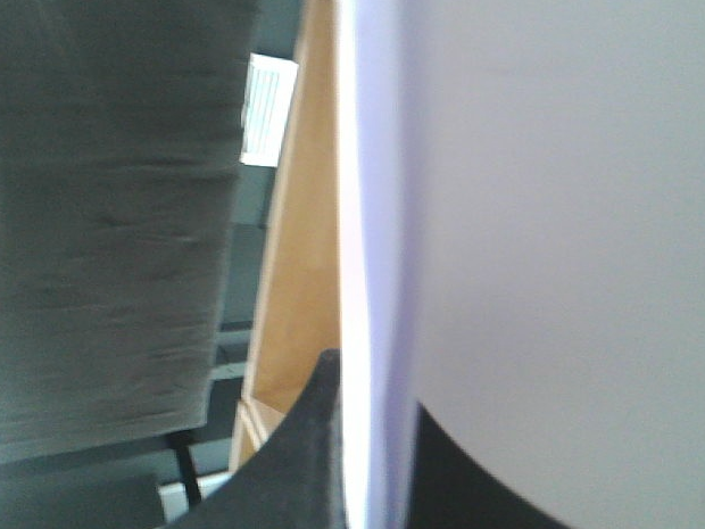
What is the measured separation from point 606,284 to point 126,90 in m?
0.62

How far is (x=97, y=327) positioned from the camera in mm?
795

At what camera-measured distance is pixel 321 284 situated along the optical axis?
0.62m

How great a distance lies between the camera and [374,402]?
0.306 ft

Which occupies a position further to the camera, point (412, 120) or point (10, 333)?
point (10, 333)

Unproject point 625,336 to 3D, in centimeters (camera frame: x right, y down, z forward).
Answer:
(13.2, 3.5, 27.5)

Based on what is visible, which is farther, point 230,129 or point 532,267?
point 230,129

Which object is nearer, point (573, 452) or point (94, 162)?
point (573, 452)

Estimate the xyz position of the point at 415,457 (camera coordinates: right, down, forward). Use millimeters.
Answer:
(9, 26, 77)

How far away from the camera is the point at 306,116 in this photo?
0.51 m

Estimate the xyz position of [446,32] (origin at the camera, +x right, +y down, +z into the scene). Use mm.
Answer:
(43, -108, 259)

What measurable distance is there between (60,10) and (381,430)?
71.9cm

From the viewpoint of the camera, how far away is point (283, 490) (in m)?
0.07

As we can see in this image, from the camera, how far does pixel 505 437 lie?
0.962ft

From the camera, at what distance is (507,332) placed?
29.3 centimetres

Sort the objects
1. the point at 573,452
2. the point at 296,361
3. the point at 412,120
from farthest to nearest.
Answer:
the point at 296,361 → the point at 573,452 → the point at 412,120

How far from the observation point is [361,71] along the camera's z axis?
0.19 m

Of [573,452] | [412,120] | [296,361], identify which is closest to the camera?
[412,120]

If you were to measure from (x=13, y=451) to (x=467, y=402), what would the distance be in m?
0.75

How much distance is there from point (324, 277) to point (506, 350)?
13.44 inches

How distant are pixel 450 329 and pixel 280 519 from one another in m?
0.25

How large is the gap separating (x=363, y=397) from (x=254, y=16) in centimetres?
72.7

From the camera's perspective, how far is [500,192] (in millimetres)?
292
